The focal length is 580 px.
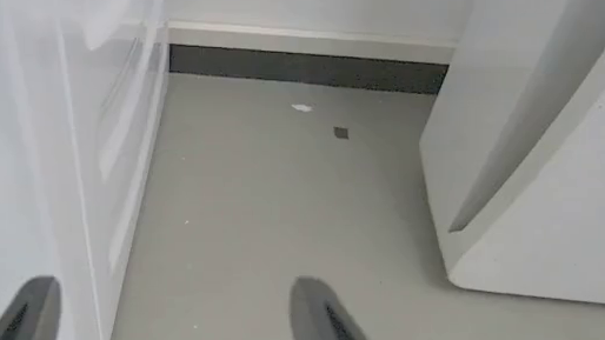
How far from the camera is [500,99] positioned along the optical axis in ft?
1.70

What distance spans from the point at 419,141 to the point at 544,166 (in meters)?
0.23

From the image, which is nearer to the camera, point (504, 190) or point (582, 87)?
point (582, 87)

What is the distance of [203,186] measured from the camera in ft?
2.12

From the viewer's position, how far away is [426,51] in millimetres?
798

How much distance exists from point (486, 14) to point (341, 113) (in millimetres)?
253

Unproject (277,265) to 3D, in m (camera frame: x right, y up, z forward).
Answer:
(-0.024, -0.093, 0.576)

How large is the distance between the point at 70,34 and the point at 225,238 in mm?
349

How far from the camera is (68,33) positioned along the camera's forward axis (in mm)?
266

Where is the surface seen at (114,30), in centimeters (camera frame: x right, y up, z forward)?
(-12.3, 9.3, 38.5)

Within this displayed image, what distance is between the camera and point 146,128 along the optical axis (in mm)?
596

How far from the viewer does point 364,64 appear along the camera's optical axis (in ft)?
2.67

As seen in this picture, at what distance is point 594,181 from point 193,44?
50.8cm

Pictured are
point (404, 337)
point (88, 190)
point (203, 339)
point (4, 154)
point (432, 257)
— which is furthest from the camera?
point (432, 257)

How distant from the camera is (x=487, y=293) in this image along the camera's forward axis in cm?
59.3

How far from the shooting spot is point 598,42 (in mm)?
442

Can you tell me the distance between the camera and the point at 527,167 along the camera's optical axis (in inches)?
18.97

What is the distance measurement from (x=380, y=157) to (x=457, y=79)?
5.63 inches

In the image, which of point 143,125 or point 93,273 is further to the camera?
point 143,125

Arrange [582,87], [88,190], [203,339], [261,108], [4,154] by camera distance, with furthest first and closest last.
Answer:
[261,108]
[203,339]
[582,87]
[88,190]
[4,154]

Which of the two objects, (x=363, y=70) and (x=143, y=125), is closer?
(x=143, y=125)

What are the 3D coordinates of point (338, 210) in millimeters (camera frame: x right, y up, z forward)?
(37, -44, 653)

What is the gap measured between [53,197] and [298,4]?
555 millimetres
